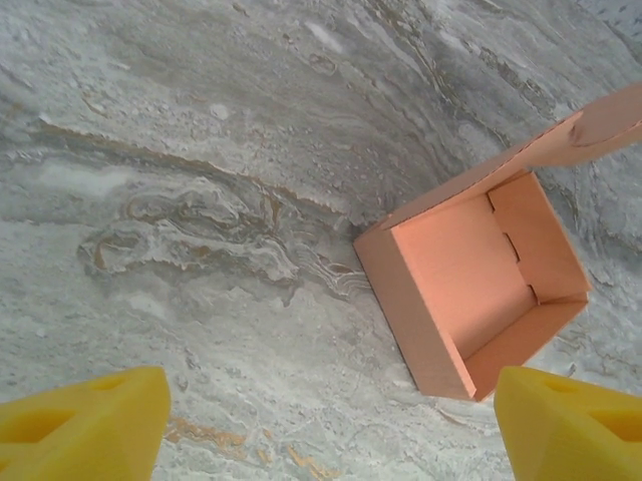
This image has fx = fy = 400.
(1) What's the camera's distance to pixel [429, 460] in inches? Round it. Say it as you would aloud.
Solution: Nine inches
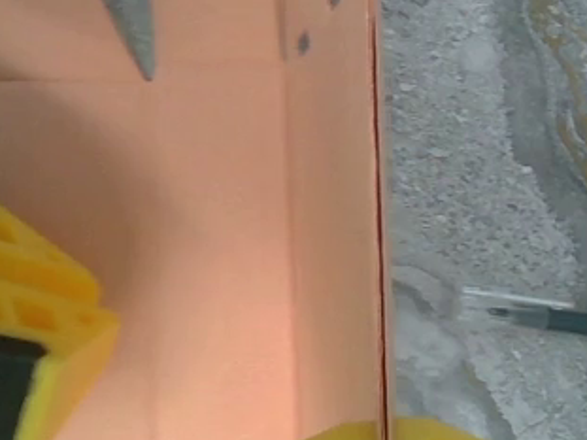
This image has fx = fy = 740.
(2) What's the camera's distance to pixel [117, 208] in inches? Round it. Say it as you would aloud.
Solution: Eight inches
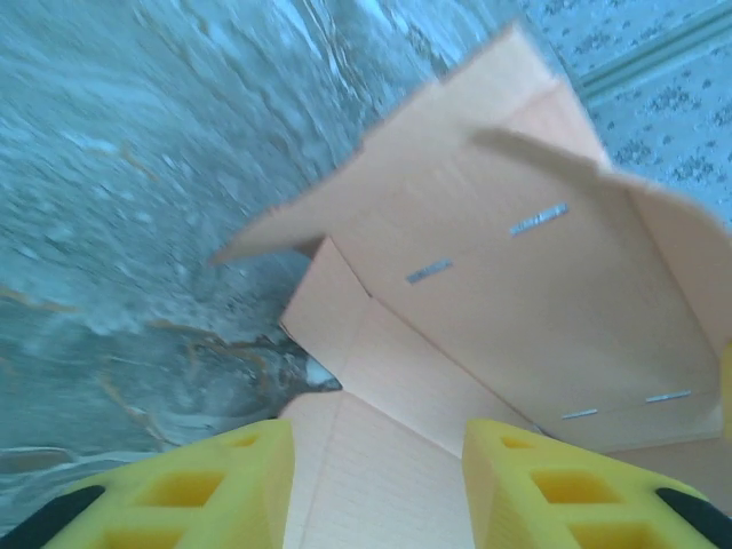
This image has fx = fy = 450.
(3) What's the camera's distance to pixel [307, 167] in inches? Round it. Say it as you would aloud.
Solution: Eight inches
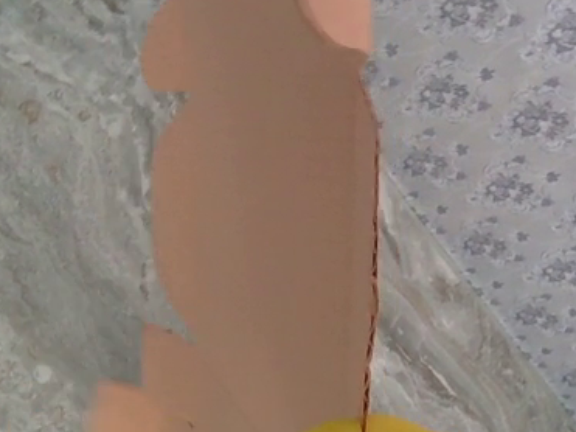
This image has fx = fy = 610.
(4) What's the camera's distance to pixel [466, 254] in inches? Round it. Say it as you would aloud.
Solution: Twenty-six inches
